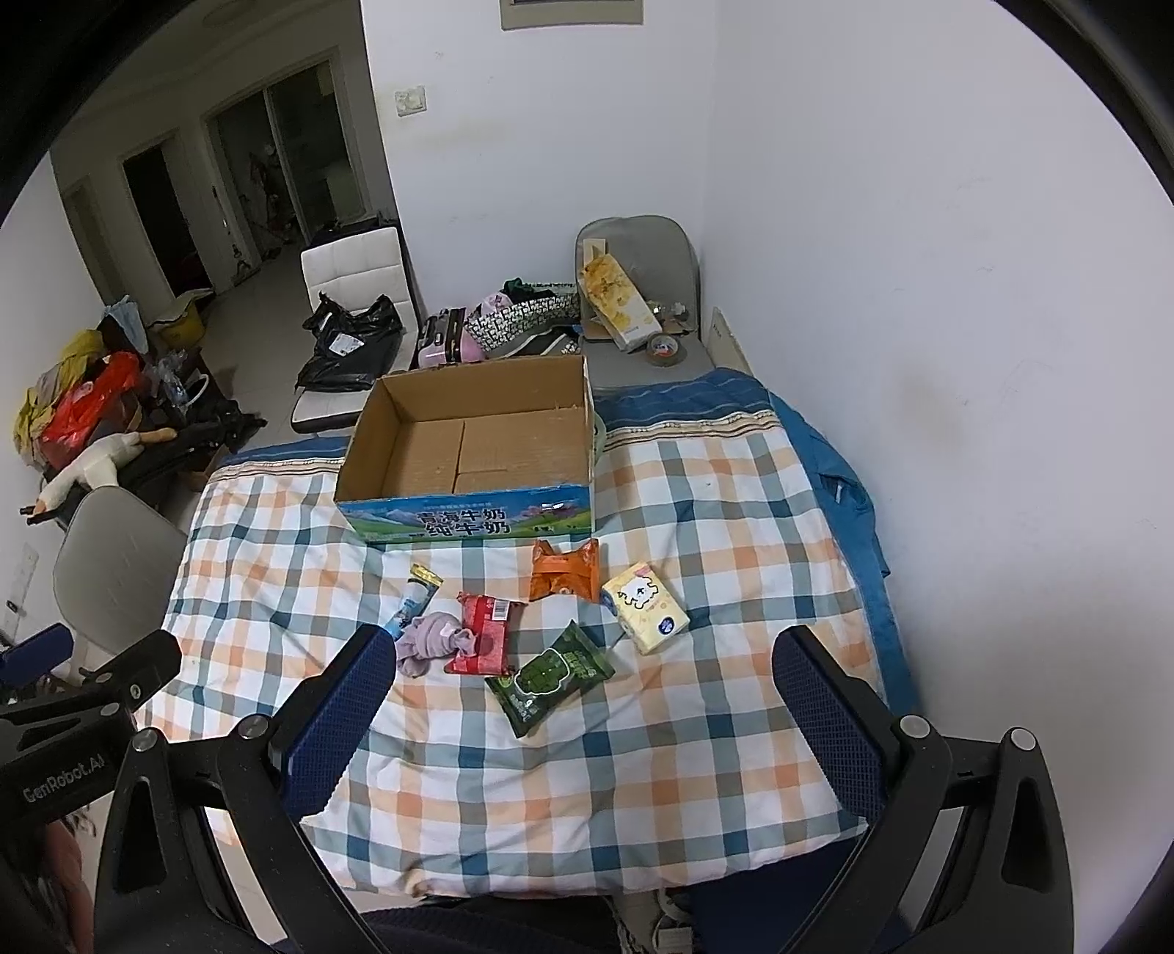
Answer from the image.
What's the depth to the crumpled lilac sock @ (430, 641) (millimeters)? It's roughly 480 millimeters from the lens.
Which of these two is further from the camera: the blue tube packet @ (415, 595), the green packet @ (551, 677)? The blue tube packet, I'd say.
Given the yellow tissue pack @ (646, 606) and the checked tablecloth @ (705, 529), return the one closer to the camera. Going with the yellow tissue pack.
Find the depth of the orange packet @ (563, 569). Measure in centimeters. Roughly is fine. The depth is 54 centimeters.
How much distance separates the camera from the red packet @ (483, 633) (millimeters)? 511 millimeters.
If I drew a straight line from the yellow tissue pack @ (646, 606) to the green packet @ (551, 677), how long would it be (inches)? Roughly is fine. That's roughly 5 inches.
